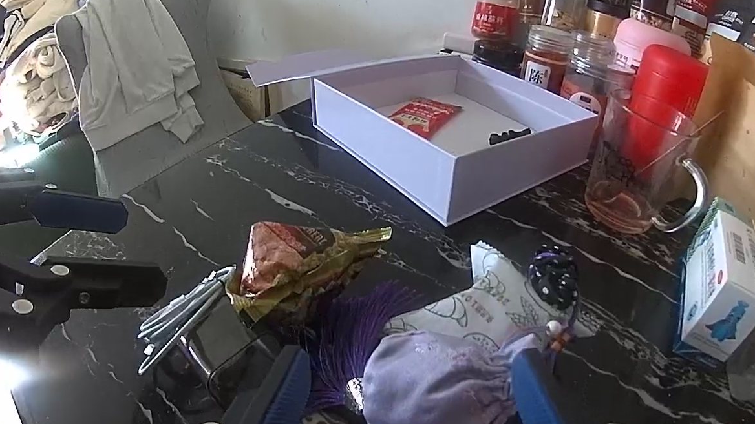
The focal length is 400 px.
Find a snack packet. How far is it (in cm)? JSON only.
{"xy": [291, 263], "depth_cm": 19.7}
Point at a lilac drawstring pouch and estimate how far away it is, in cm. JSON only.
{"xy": [435, 394], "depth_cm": 14.6}
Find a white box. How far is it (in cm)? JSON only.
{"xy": [726, 298], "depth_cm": 18.6}
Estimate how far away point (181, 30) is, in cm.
80.1
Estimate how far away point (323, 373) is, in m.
0.204
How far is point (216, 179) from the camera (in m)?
0.346
